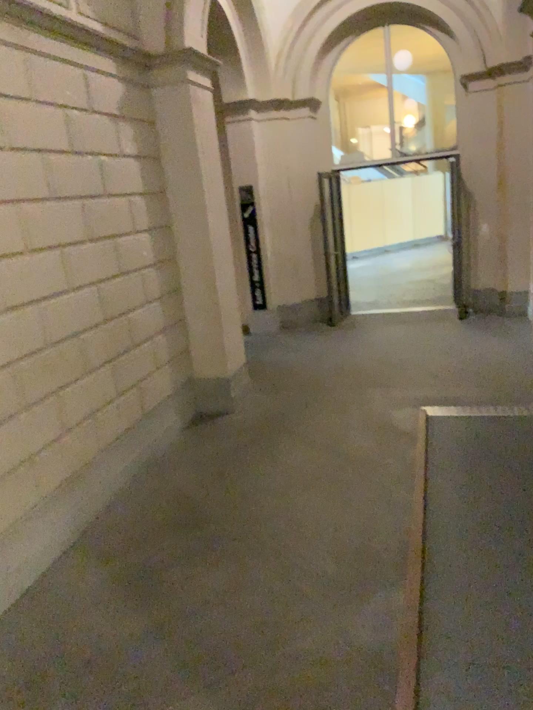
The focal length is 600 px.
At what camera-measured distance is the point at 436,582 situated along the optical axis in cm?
249

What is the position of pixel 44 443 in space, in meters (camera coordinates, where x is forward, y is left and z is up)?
(3.47, 1.29, -0.56)

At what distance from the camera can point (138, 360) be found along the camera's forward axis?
186 inches

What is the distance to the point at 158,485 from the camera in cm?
418

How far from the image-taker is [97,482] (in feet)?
13.3

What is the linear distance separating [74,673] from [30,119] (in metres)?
2.90

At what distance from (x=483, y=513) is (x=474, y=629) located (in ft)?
3.16

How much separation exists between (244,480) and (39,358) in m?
1.61

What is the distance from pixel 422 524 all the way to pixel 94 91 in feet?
11.6

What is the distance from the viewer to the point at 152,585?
310 cm

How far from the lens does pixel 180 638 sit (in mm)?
2715

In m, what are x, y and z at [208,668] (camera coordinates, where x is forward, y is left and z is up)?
(2.53, 0.24, -1.36)

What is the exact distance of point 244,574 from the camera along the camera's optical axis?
123 inches

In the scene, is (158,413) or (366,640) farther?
(158,413)

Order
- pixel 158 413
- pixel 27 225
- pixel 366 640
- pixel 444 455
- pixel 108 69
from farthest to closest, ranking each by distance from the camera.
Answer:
pixel 158 413, pixel 108 69, pixel 444 455, pixel 27 225, pixel 366 640

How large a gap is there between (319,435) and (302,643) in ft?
7.33

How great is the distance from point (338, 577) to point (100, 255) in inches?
103

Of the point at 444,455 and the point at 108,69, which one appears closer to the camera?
the point at 444,455

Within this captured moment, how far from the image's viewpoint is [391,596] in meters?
2.80

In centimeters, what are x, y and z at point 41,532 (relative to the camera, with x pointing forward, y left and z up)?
(340, 128, -106)

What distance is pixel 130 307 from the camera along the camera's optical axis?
15.1 ft

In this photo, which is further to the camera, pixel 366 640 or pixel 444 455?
pixel 444 455

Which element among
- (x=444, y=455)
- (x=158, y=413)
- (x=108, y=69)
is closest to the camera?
(x=444, y=455)
